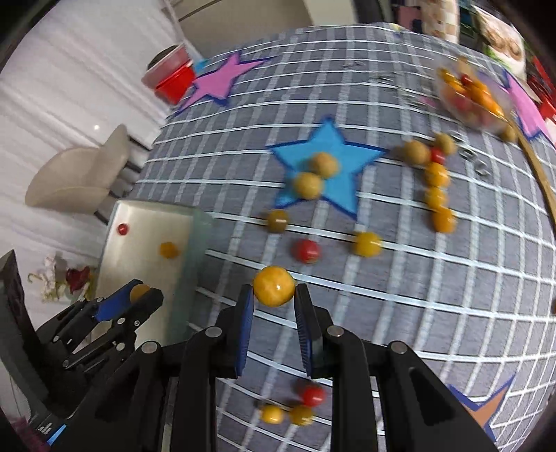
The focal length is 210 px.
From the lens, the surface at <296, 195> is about 20.6 cm away.
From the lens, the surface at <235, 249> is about 21.6 cm away.
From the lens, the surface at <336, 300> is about 16.8 cm away.
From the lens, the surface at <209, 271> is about 22.1 cm away.
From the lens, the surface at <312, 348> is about 7.1 cm away.
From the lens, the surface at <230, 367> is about 6.4 cm away.
